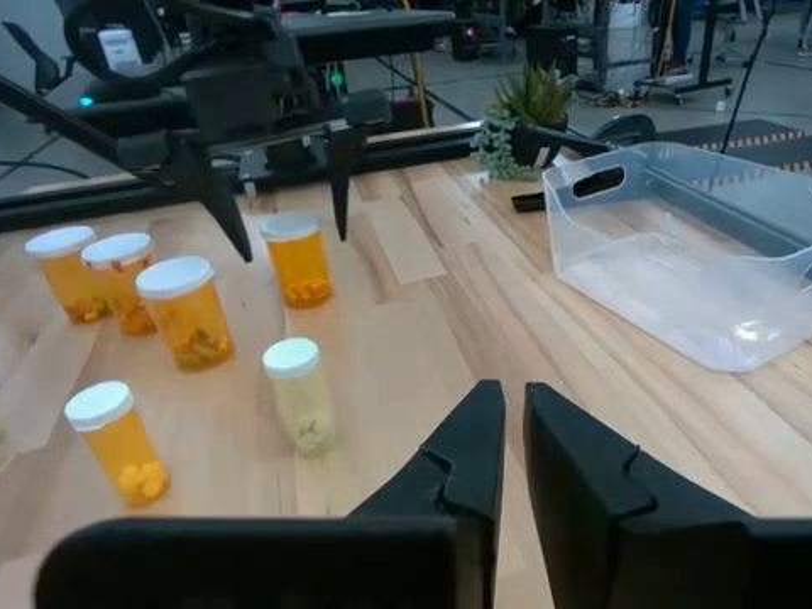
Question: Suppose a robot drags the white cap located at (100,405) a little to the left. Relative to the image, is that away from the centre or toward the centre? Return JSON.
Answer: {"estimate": "away from the centre"}

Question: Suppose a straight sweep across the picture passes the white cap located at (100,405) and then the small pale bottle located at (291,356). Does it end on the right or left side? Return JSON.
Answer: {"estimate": "right"}

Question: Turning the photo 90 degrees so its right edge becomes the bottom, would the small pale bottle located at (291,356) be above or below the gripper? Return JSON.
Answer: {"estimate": "above"}

